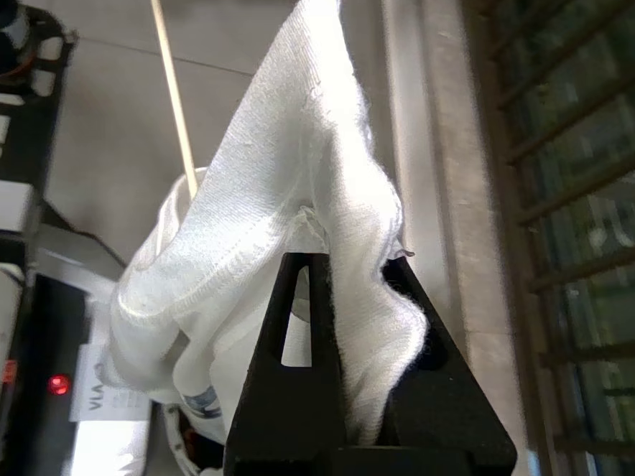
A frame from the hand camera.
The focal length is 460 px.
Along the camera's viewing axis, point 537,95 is 89.9 cm out.
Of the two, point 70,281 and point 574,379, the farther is point 574,379.
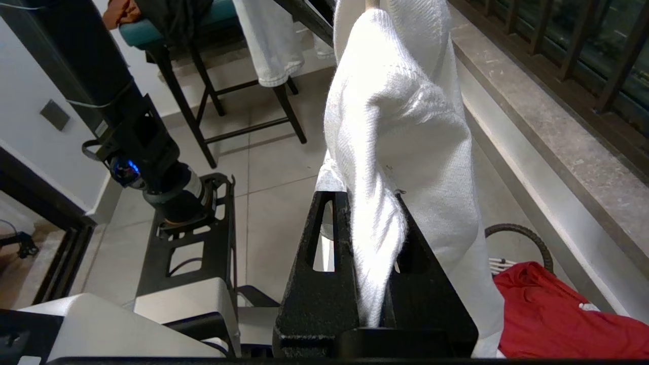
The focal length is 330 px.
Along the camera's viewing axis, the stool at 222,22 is 107.4 cm out.
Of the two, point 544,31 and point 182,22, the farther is point 182,22.
